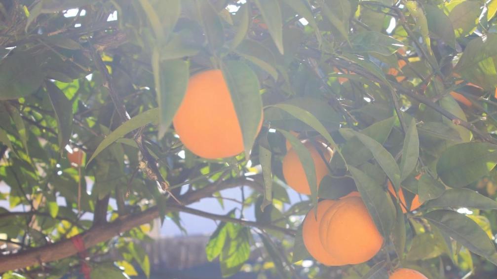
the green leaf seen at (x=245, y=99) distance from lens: 0.626 metres
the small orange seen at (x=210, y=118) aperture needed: 0.073 metres
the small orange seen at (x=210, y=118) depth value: 0.676 metres
